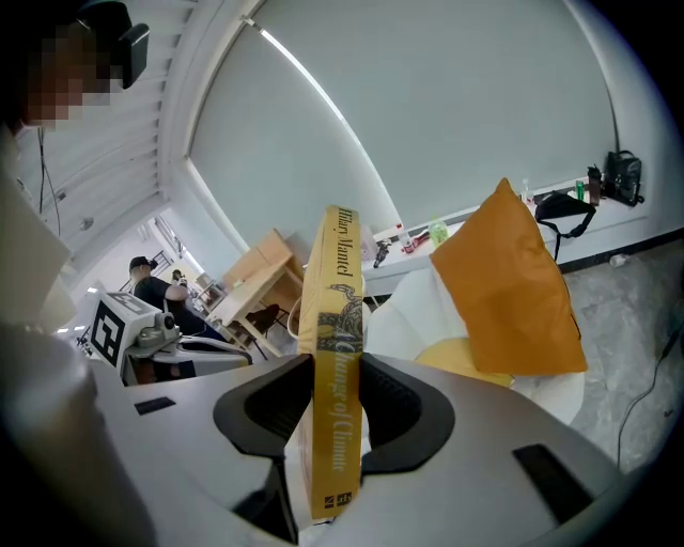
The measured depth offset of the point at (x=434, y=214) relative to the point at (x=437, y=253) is 34.9cm.
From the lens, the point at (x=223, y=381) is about 5.7cm away.
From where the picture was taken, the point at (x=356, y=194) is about 110.7cm away.
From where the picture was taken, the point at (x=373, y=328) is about 74.3cm away.
